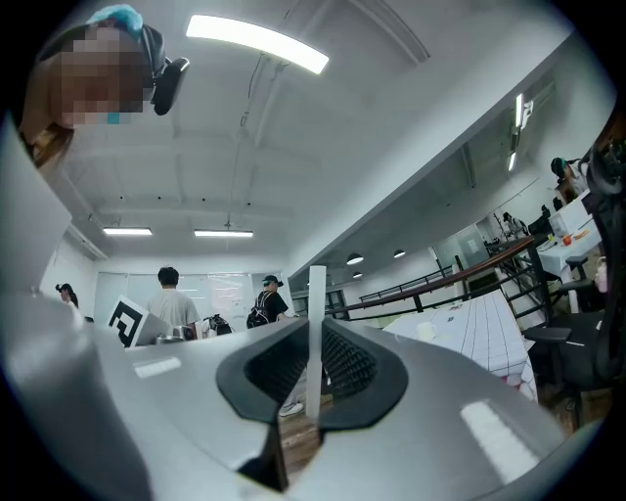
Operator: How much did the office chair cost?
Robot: Can't tell from the photo.
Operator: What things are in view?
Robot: A gripper holding a thin white stick, several people, a black office chair, tables, a railing, a whiteboard and ceiling lights.
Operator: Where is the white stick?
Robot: Between the gripper's black fingers.
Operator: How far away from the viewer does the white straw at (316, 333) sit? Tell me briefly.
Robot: 0.1 meters or so.
